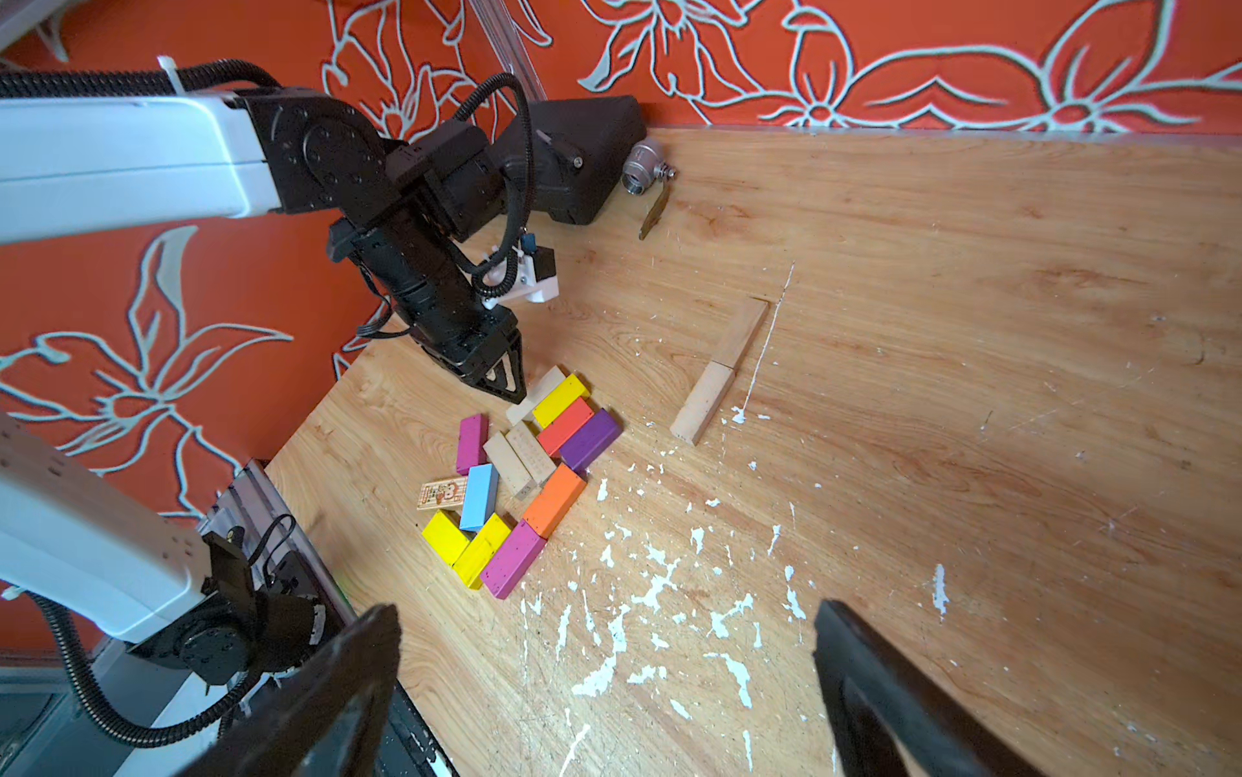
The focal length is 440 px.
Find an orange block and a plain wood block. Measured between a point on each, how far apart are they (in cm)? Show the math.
Orange block: pixel (563, 489), depth ≈ 40.9 cm
Plain wood block: pixel (705, 397), depth ≈ 40.1 cm
Offset in the image plane ≈ 15.5 cm
Depth offset = 40.9 - 40.1 = 0.8 cm
Distance = sqrt(offset in the image plane^2 + depth offset^2) = sqrt(15.5^2 + 0.8^2) = 15.5 cm
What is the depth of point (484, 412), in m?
0.514
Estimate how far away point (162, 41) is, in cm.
47.2
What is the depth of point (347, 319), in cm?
67.5
